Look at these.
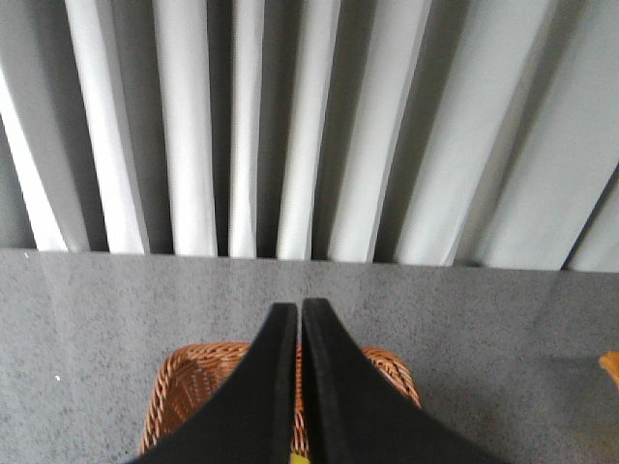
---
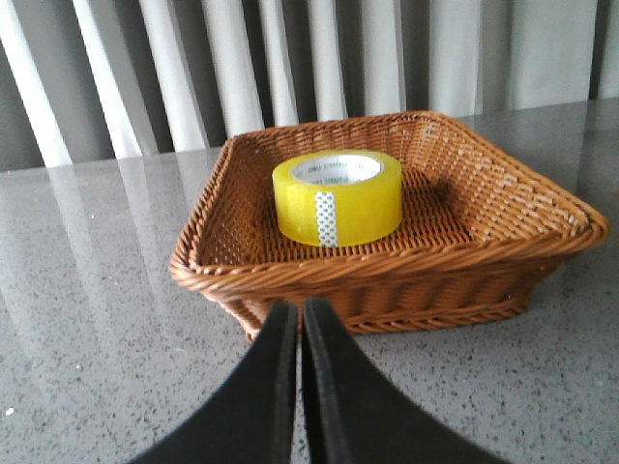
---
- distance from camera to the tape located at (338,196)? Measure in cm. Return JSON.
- {"estimate_cm": 36.6}
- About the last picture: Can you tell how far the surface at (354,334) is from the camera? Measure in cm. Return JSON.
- {"estimate_cm": 30.0}
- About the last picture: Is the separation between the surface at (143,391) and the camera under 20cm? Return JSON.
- {"estimate": false}
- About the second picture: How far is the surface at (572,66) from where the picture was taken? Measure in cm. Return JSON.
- {"estimate_cm": 74.5}
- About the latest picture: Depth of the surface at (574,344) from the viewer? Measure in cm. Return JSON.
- {"estimate_cm": 27.1}
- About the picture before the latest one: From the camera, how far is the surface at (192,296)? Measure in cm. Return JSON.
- {"estimate_cm": 62.4}
